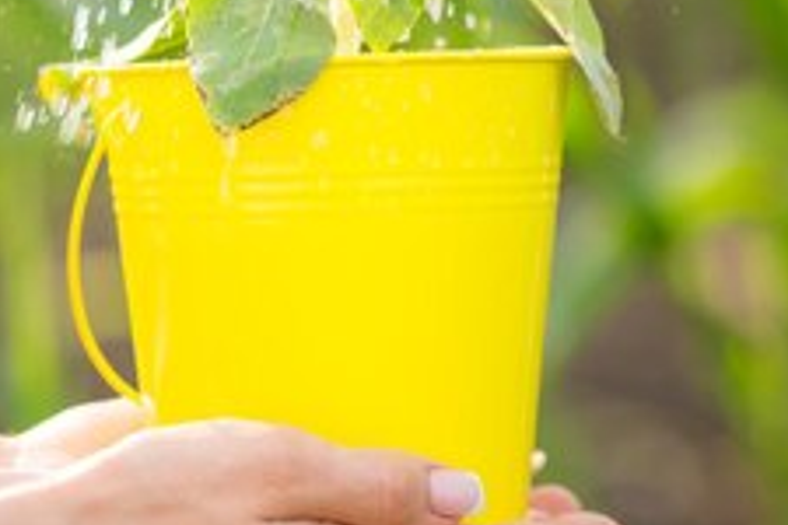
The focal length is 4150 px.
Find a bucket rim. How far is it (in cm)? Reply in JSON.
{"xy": [176, 64], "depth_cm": 142.0}
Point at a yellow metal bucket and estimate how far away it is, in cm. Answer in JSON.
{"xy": [341, 253], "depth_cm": 141.6}
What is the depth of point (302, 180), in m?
1.411
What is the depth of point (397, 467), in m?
1.399
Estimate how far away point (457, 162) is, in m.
1.421
